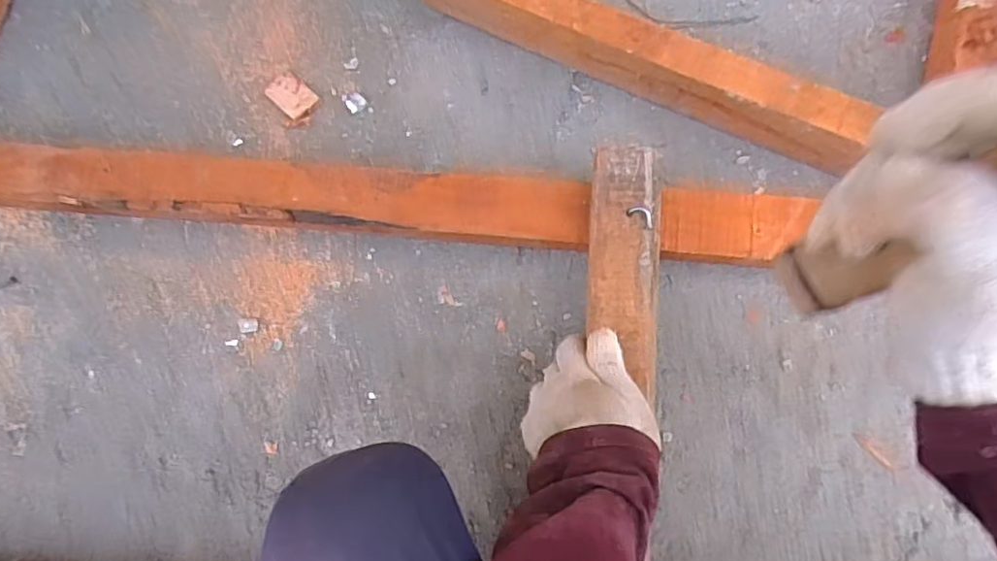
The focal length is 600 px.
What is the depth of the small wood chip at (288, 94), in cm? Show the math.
Opposite edges: (273, 79), (310, 113)
Physical span ~ 5.2 cm
Span in the image = sqrt((310 - 273)**2 + (113 - 79)**2) = 50 px
Depth = focal length * physical span / span in the image = 600 * 5.2 / 50 = 62.4 cm
